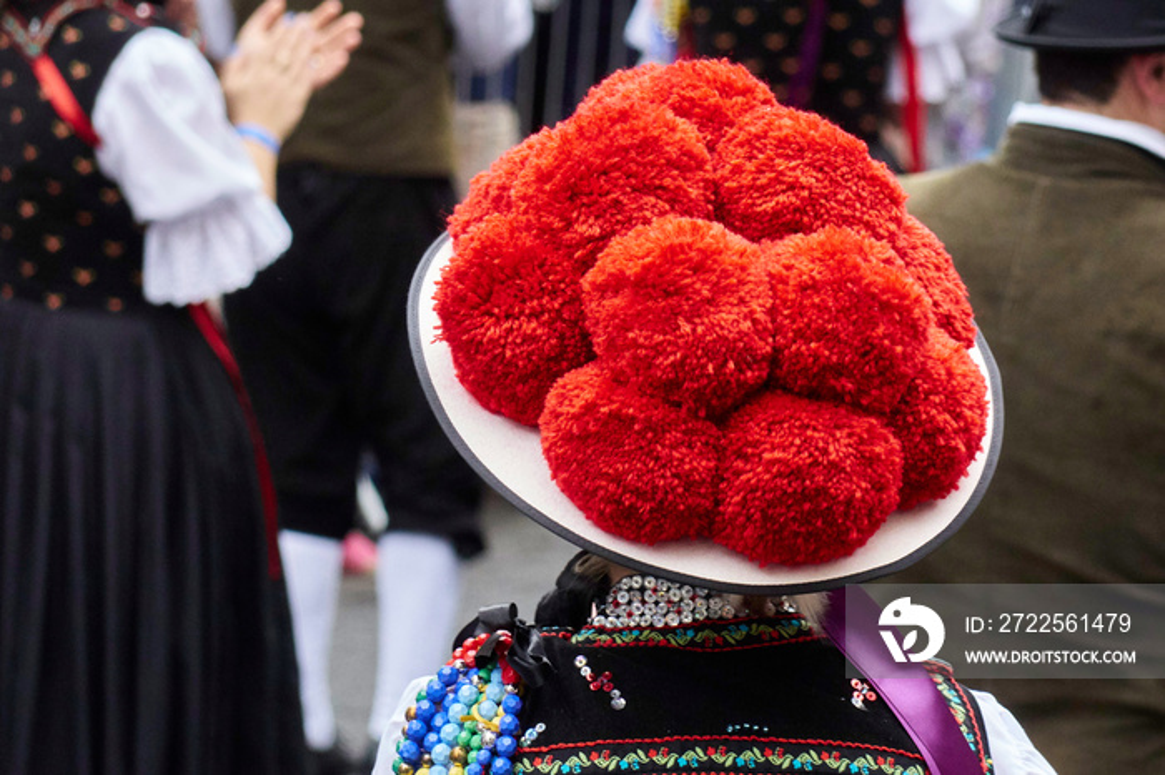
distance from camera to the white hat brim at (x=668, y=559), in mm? I'd estimate 1325 millimetres.
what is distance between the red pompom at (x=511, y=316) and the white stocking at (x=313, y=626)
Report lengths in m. Somewhere around 1.611 metres.
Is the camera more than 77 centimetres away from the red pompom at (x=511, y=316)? Yes.
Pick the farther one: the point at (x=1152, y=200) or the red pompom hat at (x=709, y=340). The point at (x=1152, y=200) sits farther back.
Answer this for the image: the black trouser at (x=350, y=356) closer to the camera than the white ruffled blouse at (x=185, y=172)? No.
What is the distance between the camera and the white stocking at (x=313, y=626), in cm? I'd estimate 285.6 centimetres.
